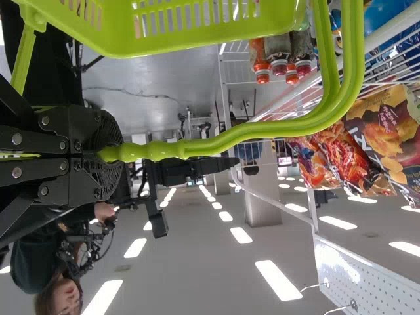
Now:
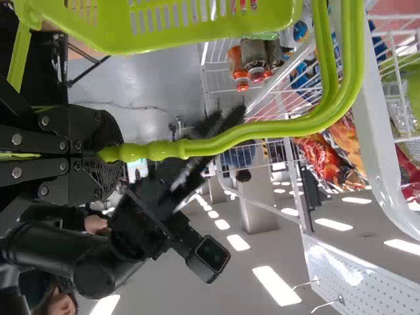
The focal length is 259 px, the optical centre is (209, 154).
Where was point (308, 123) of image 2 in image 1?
moved
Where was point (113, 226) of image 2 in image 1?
moved
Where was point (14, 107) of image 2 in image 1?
on the gripper
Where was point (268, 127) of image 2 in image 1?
moved
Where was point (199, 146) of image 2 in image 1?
moved
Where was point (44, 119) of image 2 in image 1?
on the gripper
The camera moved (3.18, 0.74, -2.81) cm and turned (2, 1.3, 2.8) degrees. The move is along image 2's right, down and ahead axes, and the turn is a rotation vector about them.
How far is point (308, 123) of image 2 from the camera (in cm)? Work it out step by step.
In image 1: it moved, so can't triangulate
Depth ~ 14.8 cm
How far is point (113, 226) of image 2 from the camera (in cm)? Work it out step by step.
In image 1: it moved, so can't triangulate
Depth ~ 36.0 cm
